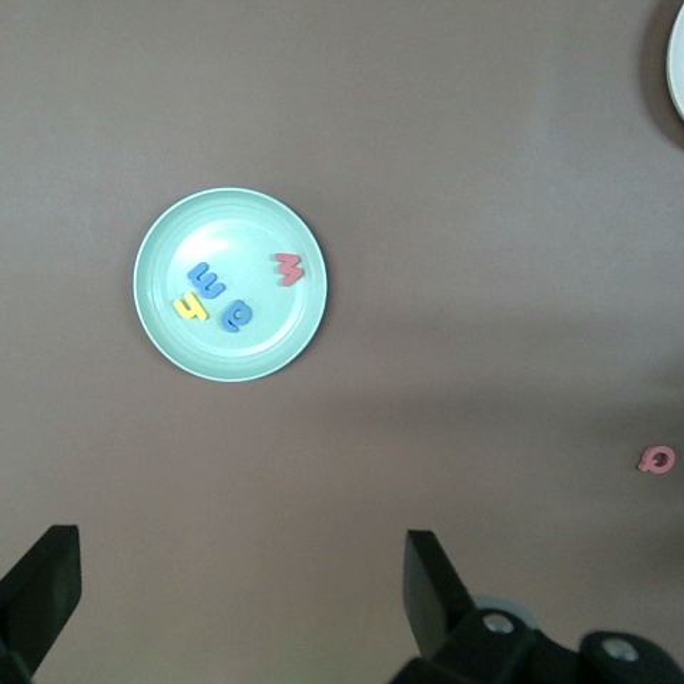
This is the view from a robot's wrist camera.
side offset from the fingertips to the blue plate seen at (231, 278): left: 40 millimeters
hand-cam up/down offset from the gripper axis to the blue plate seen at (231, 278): up: 98 millimeters
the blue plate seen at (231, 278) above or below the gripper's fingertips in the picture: above
